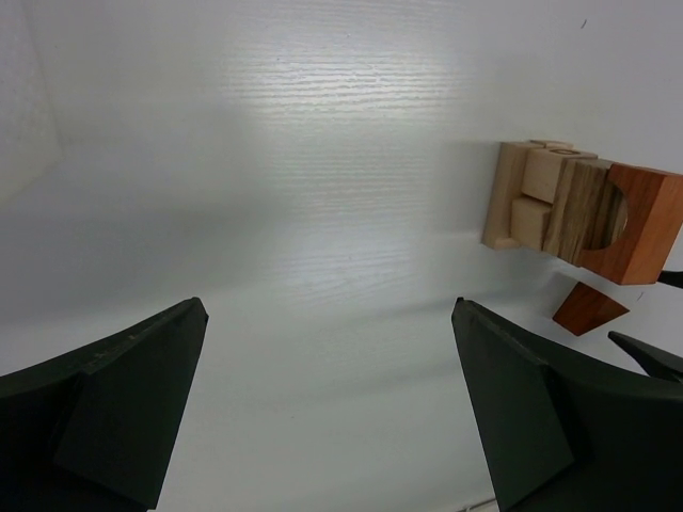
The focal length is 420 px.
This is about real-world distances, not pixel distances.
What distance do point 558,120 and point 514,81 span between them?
50 mm

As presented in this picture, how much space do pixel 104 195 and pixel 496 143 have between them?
239 millimetres

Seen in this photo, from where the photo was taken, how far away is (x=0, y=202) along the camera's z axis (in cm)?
19.6

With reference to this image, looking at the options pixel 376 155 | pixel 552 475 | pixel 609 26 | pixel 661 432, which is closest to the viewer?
pixel 661 432

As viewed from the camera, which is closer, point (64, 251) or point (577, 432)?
point (577, 432)

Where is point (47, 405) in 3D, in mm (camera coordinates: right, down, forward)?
(-53, 26, 73)

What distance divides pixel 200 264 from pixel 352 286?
100mm

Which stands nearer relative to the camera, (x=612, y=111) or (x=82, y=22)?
(x=82, y=22)

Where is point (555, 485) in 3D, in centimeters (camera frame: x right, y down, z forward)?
(4.1, 4.4, 8.0)

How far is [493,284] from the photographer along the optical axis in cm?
33.1

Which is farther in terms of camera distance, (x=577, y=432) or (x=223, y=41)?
(x=223, y=41)

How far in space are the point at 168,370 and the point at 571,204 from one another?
0.23 m

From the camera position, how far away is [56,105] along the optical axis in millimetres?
189

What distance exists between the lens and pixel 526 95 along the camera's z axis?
274mm

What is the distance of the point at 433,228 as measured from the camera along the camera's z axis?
0.948 feet

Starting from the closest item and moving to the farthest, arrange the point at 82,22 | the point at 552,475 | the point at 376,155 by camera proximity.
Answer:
the point at 552,475 < the point at 82,22 < the point at 376,155

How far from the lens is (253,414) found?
0.30 meters

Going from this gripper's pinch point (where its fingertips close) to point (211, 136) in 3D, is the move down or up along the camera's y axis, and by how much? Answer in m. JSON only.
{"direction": "up", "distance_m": 0.081}

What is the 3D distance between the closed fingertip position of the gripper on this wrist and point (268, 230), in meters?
0.11

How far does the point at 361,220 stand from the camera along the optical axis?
0.27m

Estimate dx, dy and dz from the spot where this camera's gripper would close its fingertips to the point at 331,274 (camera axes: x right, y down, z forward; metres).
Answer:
(-0.003, -0.007, 0.126)

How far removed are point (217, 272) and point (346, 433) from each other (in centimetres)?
17.9

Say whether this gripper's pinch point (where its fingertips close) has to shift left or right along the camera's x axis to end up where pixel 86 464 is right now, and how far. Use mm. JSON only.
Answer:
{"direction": "left", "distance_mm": 46}

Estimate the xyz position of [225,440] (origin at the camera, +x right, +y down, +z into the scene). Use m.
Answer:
(-0.086, 0.132, 0.298)

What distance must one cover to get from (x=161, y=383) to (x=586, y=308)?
34.9 cm

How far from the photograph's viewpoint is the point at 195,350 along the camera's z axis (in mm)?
144

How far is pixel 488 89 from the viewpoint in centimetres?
26.3
